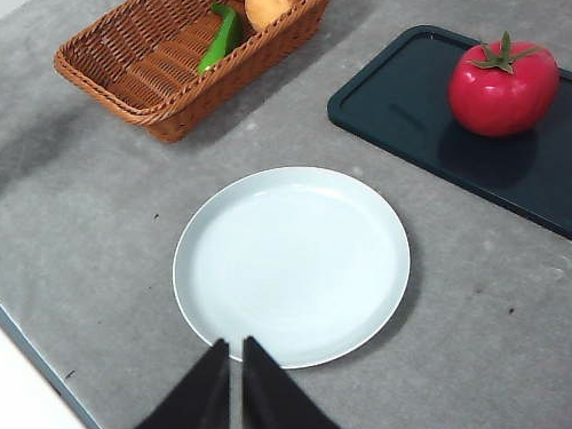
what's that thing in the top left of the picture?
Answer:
it's a brown woven basket with a couple of food-like items in it.
What width must the gripper clear to close on the tomato near x=501, y=86, in centimetres?
Answer:
7.7
Tell me the distance from the viewpoint to the tray near x=396, y=113. I need it in centimetres.
Answer:
48.4
I want to know how far the empty plate near x=236, y=255 is from the tomato near x=501, y=86. I need it in centimetres.
Answer:
24.5
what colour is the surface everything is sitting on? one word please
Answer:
grey
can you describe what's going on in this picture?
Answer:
a pale, empty round plate sits on a grey surface, with dark gripper fingers poking in at the bottom. up top there's a brown woven basket holding something green and something tan, and to the right a shiny red tomato sits on a dark tray.
